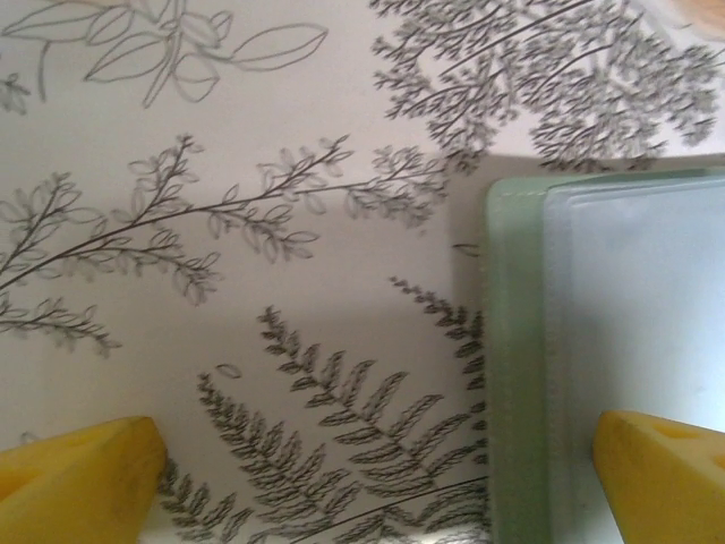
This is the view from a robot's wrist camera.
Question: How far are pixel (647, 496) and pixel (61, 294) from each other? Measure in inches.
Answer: About 4.8 in

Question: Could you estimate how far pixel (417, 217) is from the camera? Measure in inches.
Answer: About 3.9 in

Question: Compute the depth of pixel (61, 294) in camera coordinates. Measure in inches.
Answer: About 3.6 in

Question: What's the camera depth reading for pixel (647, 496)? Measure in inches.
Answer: About 3.2 in

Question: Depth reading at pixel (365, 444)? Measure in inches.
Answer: About 3.9 in

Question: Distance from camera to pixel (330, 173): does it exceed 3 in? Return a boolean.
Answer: True

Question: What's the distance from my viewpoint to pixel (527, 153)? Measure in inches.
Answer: About 3.9 in

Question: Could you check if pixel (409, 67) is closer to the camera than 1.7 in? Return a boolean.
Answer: False

